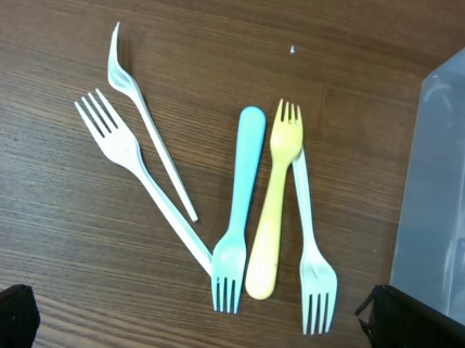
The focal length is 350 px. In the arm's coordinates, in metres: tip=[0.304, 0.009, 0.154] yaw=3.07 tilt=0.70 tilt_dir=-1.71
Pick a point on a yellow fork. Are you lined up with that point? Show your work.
Yellow fork: pixel (287, 128)
Where the gripper would land if lowered vertically: (190, 277)
Offset right in the picture ≈ 0.076 m
Offset up in the picture ≈ 0.117 m
Picture right, in the arm's axes = (cos(yaw), sin(yaw)) = (cos(3.07), sin(3.07)) = (-0.997, 0.072)
Picture up, in the arm's axes = (-sin(yaw), cos(yaw)) = (-0.072, -0.997)
Move = offset right × picture right + offset up × picture up = 0.076 × (-0.997, 0.072) + 0.117 × (-0.072, -0.997) = (-0.084, -0.111) m
Goal = tip + move = (0.304, 0.009) + (-0.084, -0.111) = (0.220, -0.102) m
Distance to move = √((-0.084)² + (-0.111)²) = 0.139 m
Lined up (within 0.02 m)? 0.139 ≥ 0.02, so no
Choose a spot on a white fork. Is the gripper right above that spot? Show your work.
White fork: pixel (319, 278)
Where the gripper would land if lowered vertically: (190, 277)
Offset right in the picture ≈ 0.095 m
Offset up in the picture ≈ 0.001 m
Picture right, in the arm's axes = (cos(yaw), sin(yaw)) = (cos(3.07), sin(3.07)) = (-0.997, 0.072)
Picture up, in the arm's axes = (-sin(yaw), cos(yaw)) = (-0.072, -0.997)
Move = offset right × picture right + offset up × picture up = 0.095 × (-0.997, 0.072) + 0.001 × (-0.072, -0.997) = (-0.095, 0.006) m
Goal = tip + move = (0.304, 0.009) + (-0.095, 0.006) = (0.209, 0.015) m
Distance to move = √((-0.095)² + 0.006²) = 0.095 m
Lined up (within 0.02 m)? 0.095 ≥ 0.02, so no
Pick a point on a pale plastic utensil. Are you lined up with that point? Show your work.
Pale plastic utensil: pixel (230, 248)
Where the gripper would land if lowered vertically: (190, 277)
Offset right in the picture ≈ 0.029 m
Offset up in the picture ≈ 0.021 m
Picture right, in the arm's axes = (cos(yaw), sin(yaw)) = (cos(3.07), sin(3.07)) = (-0.997, 0.072)
Picture up, in the arm's axes = (-sin(yaw), cos(yaw)) = (-0.072, -0.997)
Move = offset right × picture right + offset up × picture up = 0.029 × (-0.997, 0.072) + 0.021 × (-0.072, -0.997) = (-0.030, -0.019) m
Goal = tip + move = (0.304, 0.009) + (-0.030, -0.019) = (0.274, -0.010) m
Distance to move = √((-0.030)² + (-0.019)²) = 0.036 m
Lined up (within 0.02 m)? 0.036 ≥ 0.02, so no
